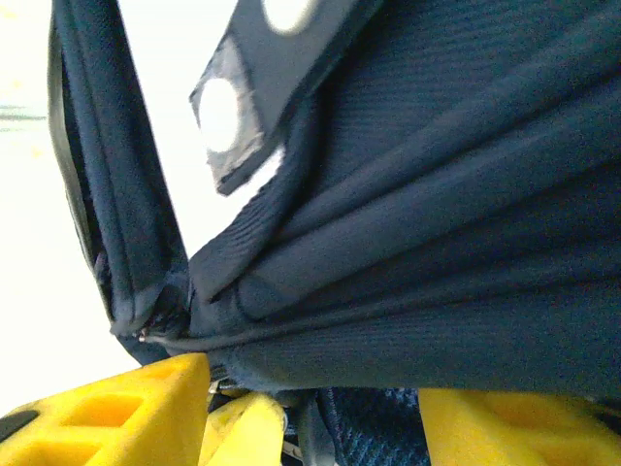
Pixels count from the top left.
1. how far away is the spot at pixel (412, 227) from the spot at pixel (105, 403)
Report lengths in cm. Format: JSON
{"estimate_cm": 6.5}
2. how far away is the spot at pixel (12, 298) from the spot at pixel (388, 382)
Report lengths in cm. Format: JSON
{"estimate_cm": 66.5}
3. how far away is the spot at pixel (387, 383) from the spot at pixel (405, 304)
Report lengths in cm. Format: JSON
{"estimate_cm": 1.6}
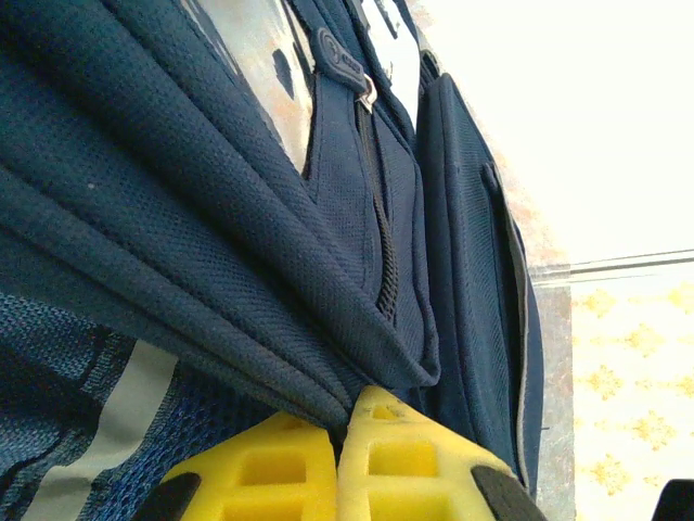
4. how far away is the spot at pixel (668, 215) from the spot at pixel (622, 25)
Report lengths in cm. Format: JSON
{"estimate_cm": 35.4}
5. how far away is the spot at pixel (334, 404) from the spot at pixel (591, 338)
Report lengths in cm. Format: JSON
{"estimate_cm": 81.9}
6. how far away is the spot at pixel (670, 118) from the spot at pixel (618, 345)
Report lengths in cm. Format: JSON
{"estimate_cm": 40.1}
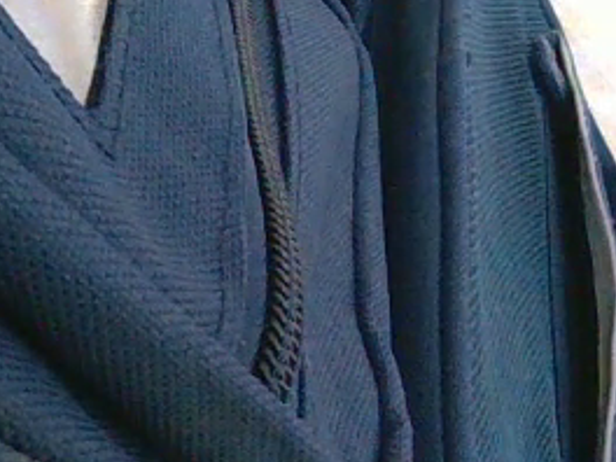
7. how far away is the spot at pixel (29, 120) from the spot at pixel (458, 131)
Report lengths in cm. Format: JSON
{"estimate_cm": 12.7}
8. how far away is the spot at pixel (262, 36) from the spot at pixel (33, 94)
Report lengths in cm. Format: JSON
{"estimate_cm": 7.4}
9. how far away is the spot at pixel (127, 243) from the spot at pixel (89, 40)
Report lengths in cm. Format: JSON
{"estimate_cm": 3.2}
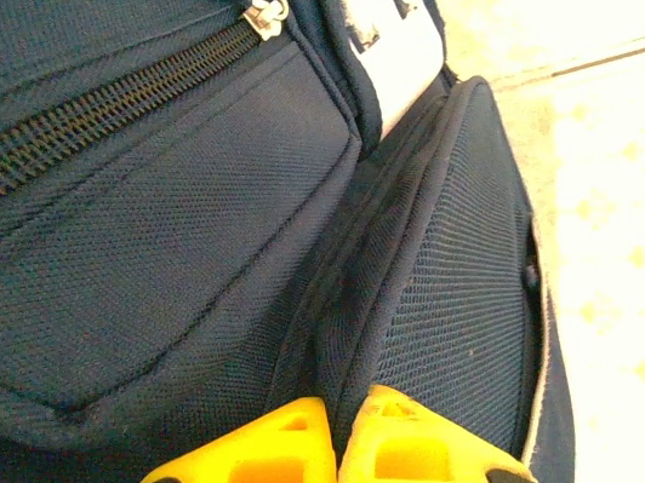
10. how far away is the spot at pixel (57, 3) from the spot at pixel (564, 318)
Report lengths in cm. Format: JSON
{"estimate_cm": 68.3}
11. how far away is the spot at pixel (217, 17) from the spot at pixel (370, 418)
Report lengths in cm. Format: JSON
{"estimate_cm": 9.7}
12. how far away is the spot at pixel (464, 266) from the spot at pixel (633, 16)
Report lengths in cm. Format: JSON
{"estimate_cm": 60.5}
